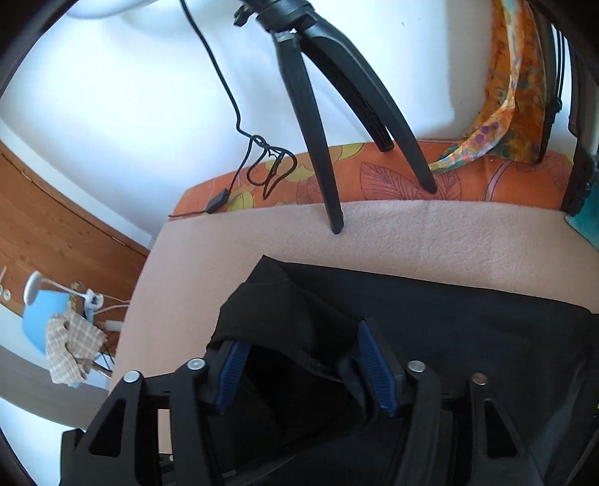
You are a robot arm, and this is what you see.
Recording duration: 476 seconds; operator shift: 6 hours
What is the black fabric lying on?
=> A beige-pink covered surface
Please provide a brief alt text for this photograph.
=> A black two-fingered gripper is positioned over dark fabric on a pale, cloth-covered surface.
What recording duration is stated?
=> The stated recording duration is 476 seconds.
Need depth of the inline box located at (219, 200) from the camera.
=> About 0.313 meters
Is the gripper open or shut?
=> The gripper is open, with its two fingers apart.
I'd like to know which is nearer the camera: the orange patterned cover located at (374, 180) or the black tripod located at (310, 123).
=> The black tripod
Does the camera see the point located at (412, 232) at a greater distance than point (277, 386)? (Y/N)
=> Y
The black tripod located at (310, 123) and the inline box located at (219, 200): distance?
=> About 0.225 meters
